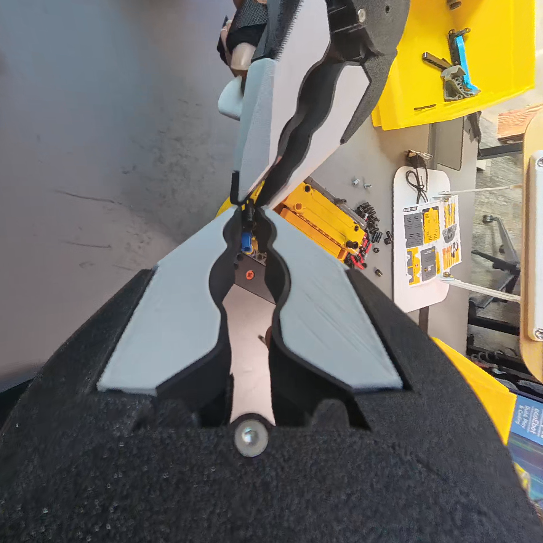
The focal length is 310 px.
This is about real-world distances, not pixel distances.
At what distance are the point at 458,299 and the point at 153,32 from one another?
2.106 ft

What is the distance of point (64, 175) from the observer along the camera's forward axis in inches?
8.55

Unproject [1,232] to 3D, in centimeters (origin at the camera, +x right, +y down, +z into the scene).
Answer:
(-18.9, -2.9, 20.1)

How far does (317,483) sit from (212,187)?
274 mm

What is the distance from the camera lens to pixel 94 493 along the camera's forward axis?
4.8cm

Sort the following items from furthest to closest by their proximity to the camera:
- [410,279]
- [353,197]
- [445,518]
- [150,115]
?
[410,279], [353,197], [150,115], [445,518]

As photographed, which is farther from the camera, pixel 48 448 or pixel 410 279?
pixel 410 279

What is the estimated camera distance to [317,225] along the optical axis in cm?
25.1

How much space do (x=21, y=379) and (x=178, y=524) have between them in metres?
0.248

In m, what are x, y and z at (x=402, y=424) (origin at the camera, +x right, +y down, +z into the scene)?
(0.024, 0.028, 0.062)

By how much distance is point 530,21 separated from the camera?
43.9cm

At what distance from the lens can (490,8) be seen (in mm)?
456

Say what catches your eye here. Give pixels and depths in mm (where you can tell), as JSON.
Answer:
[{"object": "blue pin", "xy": [246, 239]}, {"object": "white instruction card", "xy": [423, 241], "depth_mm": 499}, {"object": "yellow block", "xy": [319, 221], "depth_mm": 251}]

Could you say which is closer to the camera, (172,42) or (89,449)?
(89,449)

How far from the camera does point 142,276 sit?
0.298 ft

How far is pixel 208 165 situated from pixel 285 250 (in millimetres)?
215

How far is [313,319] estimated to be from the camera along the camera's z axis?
3.19 inches

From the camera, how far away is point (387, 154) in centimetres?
44.4
